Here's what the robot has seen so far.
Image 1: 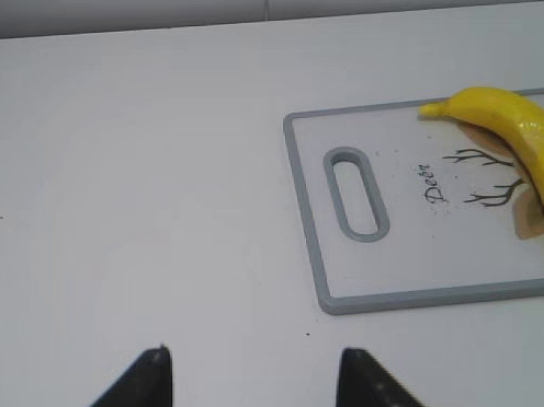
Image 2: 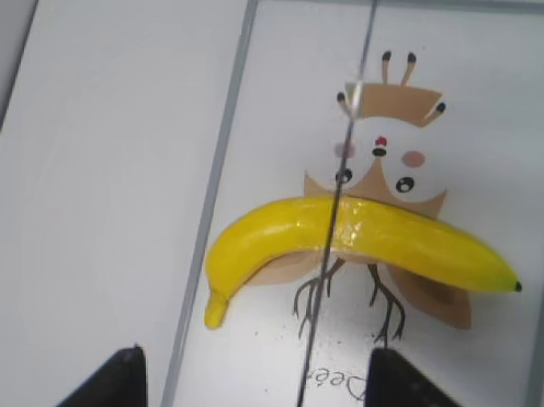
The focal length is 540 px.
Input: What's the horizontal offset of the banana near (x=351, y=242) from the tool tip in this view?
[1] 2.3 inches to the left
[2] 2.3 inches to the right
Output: 2
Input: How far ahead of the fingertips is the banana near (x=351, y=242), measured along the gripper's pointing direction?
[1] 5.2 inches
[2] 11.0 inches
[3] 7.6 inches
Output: 3
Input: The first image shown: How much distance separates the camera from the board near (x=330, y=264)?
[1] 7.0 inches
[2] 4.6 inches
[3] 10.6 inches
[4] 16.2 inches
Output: 4
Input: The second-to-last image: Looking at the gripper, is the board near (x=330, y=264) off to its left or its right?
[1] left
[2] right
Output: 2
